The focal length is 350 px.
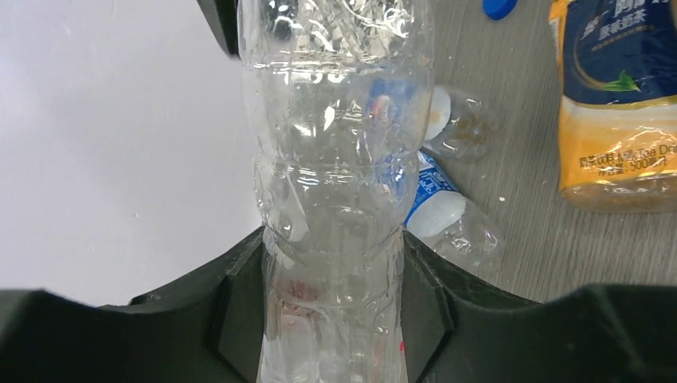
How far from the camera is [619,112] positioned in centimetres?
19.3

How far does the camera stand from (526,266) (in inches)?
10.93

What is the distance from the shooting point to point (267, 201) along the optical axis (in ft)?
0.37

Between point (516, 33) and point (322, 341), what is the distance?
0.33 meters

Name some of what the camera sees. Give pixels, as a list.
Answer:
- clear bottle (335, 144)
- blue cap (499, 6)

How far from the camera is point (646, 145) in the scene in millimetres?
182

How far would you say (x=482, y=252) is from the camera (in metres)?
0.27

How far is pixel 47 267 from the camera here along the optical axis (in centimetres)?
57.0

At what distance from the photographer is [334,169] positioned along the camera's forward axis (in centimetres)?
10.6

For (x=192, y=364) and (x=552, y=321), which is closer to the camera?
(x=552, y=321)

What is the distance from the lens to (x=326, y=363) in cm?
12.1

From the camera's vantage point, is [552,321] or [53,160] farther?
[53,160]

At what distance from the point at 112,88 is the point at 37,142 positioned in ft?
0.46

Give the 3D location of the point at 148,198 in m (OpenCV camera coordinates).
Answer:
(-0.350, 0.011, 0.634)

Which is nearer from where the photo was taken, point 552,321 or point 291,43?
point 552,321

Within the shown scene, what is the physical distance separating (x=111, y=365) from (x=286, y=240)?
6.7cm

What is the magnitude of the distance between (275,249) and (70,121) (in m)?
0.62

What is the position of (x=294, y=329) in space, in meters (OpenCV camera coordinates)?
(-0.015, 0.048, 0.120)
